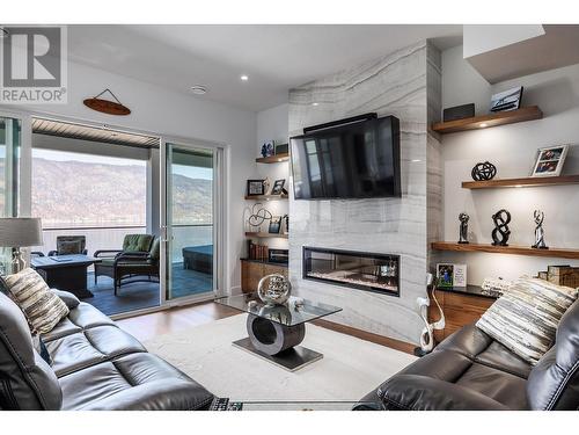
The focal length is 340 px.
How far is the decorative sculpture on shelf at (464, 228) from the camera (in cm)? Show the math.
Edge pixels: (464, 212), (463, 243)
Actual size ≈ 29.1 cm
Size in pixels = √((464 - 463)² + (243 - 212)²) = 31 px
Depth = focal length · actual size / size in pixels = 340 · 29.1 / 31 = 319.2 cm
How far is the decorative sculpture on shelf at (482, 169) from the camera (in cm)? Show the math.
Edge pixels: (471, 171), (496, 171)
Actual size ≈ 23.3 cm
Size in pixels = 496 - 471 = 25 px
Depth = focal length · actual size / size in pixels = 340 · 23.3 / 25 = 316.9 cm
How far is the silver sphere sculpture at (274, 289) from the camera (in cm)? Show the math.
Edge pixels: (256, 289), (291, 289)
Actual size ≈ 29.7 cm
Size in pixels = 291 - 256 = 35 px
Depth = focal length · actual size / size in pixels = 340 · 29.7 / 35 = 288.5 cm
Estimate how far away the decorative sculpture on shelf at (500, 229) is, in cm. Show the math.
Edge pixels: (501, 209), (501, 246)
Actual size ≈ 32.7 cm
Size in pixels = 246 - 209 = 37 px
Depth = focal length · actual size / size in pixels = 340 · 32.7 / 37 = 300.5 cm
